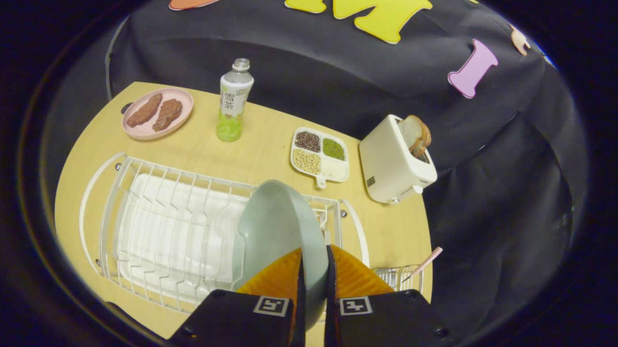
So how far away from us is the pink striped spoon handle @ column 424, row 263 in this picture?
Answer: 10.4in
Of the two, the spot at pixel column 425, row 95 and the spot at pixel column 267, row 214, which one is farther back?
Answer: the spot at pixel column 425, row 95
Guess how far the spot at pixel column 338, row 66 is from the lens.
Answer: 17.5in
Out of the spot at pixel column 287, row 302 and the spot at pixel column 377, row 264, which is closer in?
Answer: the spot at pixel column 287, row 302
Find the real distance, not the image one, between the spot at pixel column 276, row 122 and the pink striped spoon handle @ column 424, row 263.
Answer: 21.7in
How far does the camera sit from the spot at pixel column 276, row 122?
Answer: 20.4in
